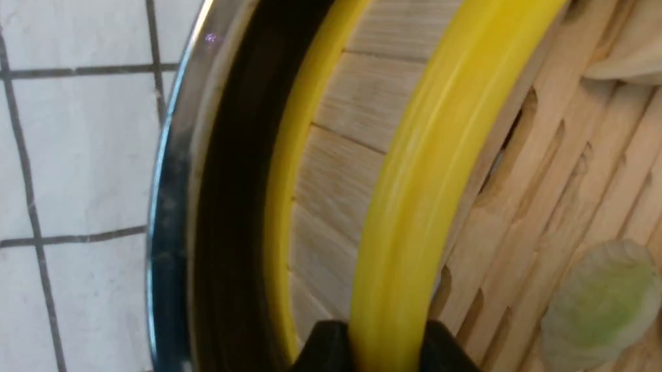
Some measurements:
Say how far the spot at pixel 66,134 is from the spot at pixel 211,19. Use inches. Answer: 3.3 inches.
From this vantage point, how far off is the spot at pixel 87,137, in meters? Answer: 0.183 meters.
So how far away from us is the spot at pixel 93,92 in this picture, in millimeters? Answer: 182 millimeters.
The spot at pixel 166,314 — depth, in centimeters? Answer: 12.6 centimeters.
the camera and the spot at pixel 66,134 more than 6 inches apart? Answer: Yes.
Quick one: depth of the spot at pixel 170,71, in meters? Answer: 0.187 meters.
